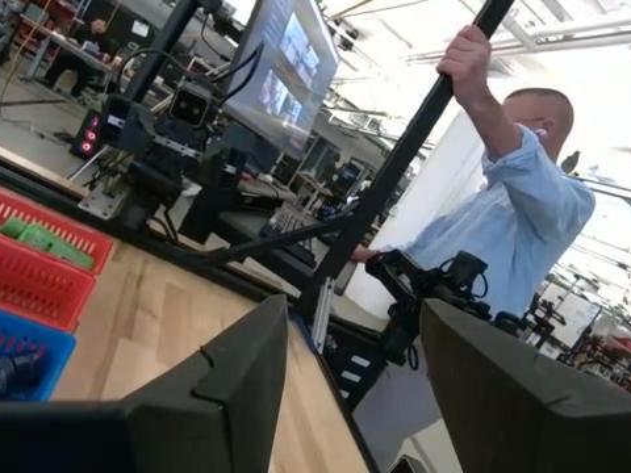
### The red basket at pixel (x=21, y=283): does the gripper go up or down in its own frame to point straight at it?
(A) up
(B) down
B

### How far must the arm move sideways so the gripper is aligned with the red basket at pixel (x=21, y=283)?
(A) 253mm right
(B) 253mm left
B

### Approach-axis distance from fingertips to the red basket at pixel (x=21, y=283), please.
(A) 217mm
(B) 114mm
A

